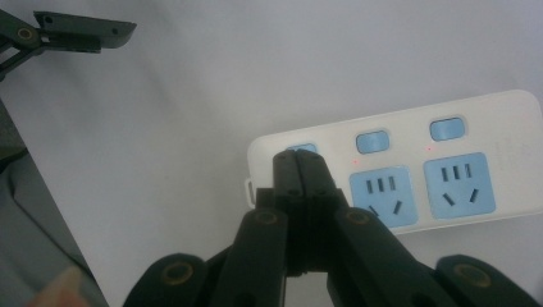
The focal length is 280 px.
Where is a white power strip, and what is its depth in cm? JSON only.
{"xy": [410, 178], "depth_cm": 15.7}
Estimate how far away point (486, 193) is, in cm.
15.3
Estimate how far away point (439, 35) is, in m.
0.184
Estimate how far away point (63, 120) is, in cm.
21.0
